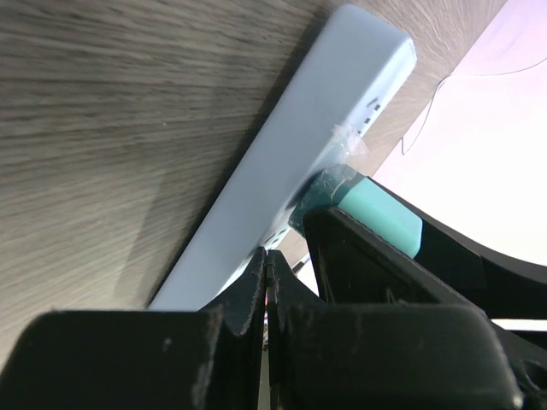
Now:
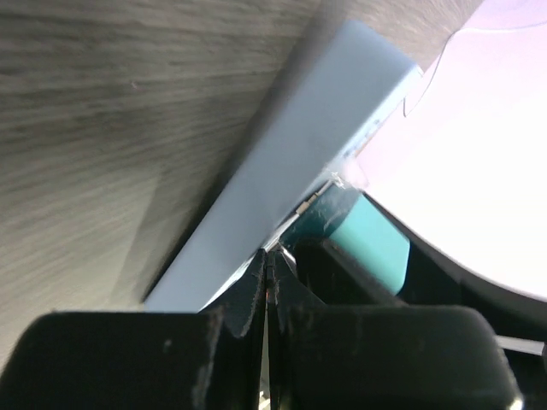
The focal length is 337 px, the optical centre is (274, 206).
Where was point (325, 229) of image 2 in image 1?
moved
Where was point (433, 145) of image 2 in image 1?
[432, 182]
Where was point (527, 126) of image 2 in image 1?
[521, 164]
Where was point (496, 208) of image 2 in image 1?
[497, 244]
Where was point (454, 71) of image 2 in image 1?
[448, 113]
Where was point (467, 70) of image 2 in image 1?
[461, 112]
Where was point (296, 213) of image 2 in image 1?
moved
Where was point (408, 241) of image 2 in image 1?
moved
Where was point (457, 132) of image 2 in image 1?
[454, 170]
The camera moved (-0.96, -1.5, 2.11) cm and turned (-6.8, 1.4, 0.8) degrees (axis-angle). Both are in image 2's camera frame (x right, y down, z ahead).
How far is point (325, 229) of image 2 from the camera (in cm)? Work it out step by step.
Match in image 1: it moved, so can't triangulate
Depth by eye ≈ 12.3 cm
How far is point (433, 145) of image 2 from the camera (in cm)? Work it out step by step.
Match in image 1: (432, 182)
Lens distortion: small
With the camera's turn undone = (432, 182) rotated by (6.8, -1.4, -0.8) degrees = (424, 140)
Shift in x = 424 − 433 = -9 px, too small to triangulate
Depth by eye ≈ 69.1 cm
